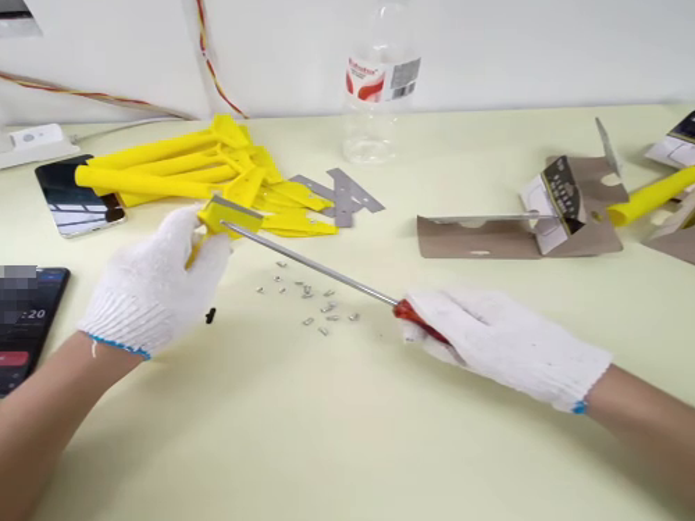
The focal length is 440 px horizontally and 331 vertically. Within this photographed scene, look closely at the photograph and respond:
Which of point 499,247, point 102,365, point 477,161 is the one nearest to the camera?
point 102,365

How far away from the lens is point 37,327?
0.355m

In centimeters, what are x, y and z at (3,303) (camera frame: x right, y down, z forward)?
(-30.6, 5.0, 35.0)

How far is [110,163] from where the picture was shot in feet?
1.506

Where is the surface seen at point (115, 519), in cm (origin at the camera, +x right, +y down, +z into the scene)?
(-16.3, 24.2, 27.9)

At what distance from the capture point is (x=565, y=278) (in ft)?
1.439

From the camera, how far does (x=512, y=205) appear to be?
0.520 m

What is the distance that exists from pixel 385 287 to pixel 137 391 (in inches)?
9.57

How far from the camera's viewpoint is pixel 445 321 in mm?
303

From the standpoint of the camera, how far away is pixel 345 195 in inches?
19.93

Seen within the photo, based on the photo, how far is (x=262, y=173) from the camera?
0.494 metres

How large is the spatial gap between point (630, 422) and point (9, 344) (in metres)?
0.454

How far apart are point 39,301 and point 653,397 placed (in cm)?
46.7

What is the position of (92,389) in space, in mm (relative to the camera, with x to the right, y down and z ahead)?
(-163, 109, 256)

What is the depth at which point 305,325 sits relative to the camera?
386 mm

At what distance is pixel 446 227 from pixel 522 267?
0.091m

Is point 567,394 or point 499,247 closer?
point 567,394

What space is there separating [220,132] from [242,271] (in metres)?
0.244

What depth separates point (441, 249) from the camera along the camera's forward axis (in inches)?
18.17

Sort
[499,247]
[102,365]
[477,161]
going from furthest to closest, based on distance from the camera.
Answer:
1. [477,161]
2. [499,247]
3. [102,365]

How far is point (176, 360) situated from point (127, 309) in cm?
10.7
